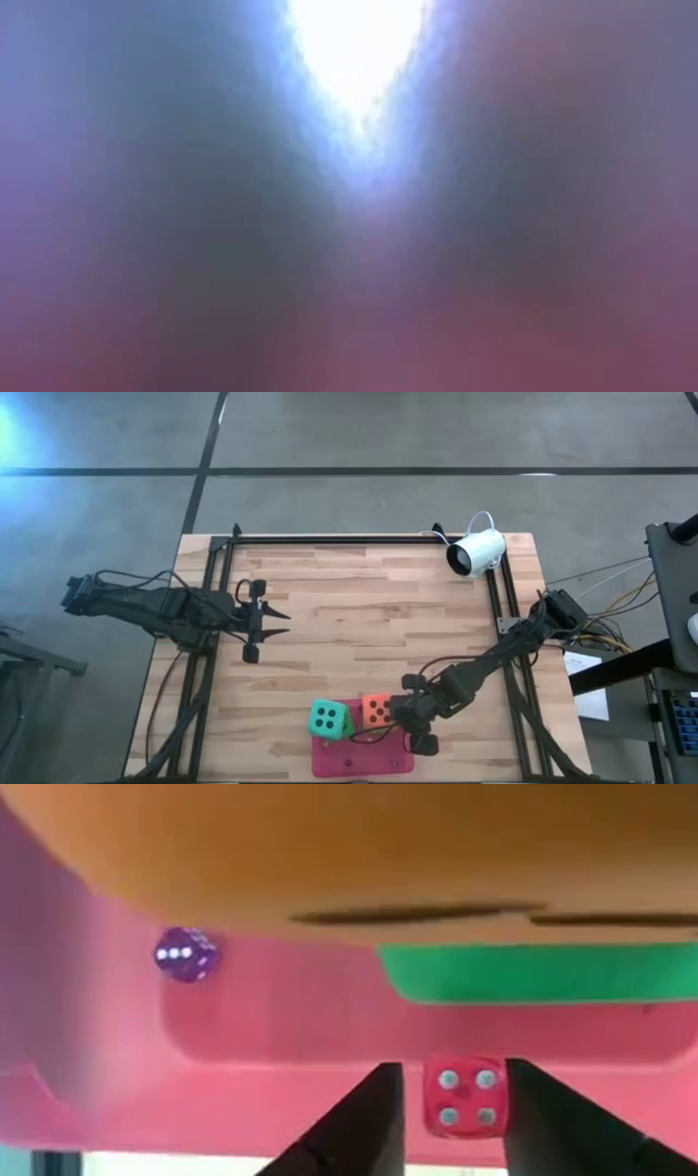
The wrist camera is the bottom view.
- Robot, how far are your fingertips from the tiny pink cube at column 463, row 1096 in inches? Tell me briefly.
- roughly 0.3 in
